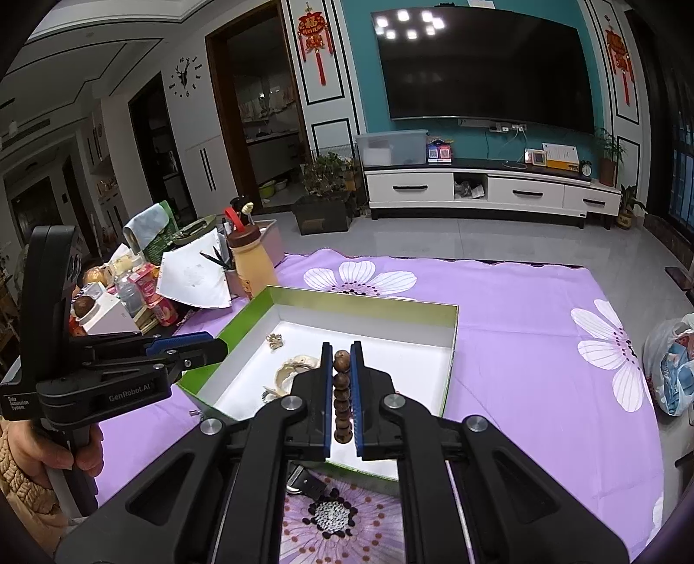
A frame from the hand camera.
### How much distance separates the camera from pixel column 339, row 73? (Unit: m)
Approx. 1.59 m.

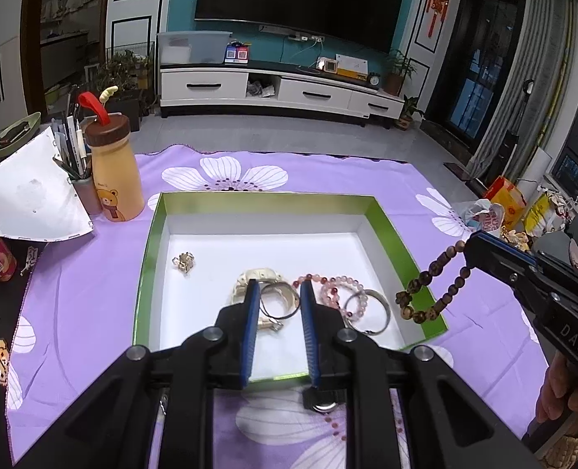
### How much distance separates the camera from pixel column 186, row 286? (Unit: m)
Approx. 0.27 m.

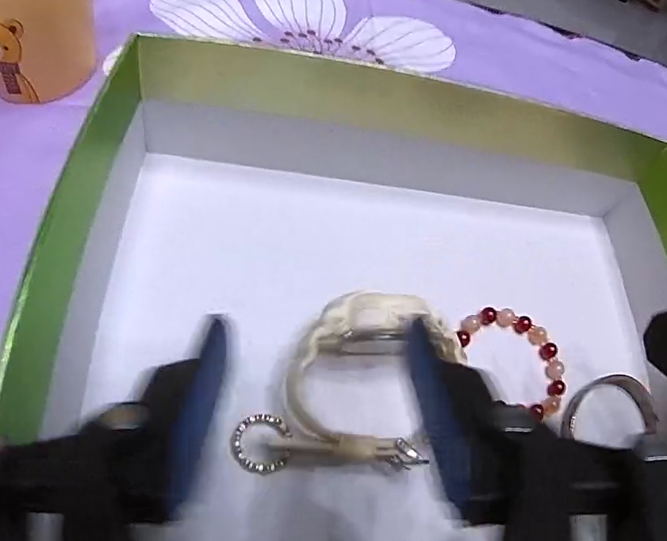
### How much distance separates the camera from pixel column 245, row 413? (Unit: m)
Approx. 0.18 m.

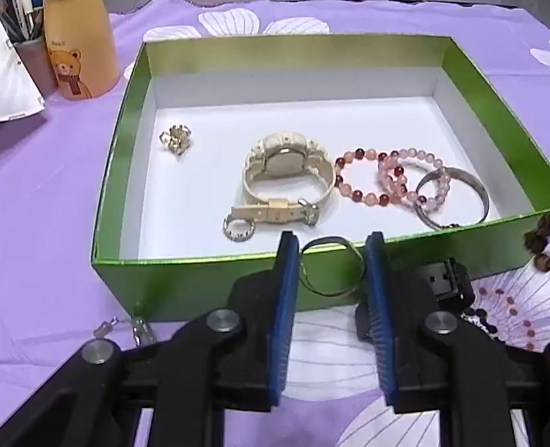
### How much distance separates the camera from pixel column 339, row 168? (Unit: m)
Approx. 0.32 m.

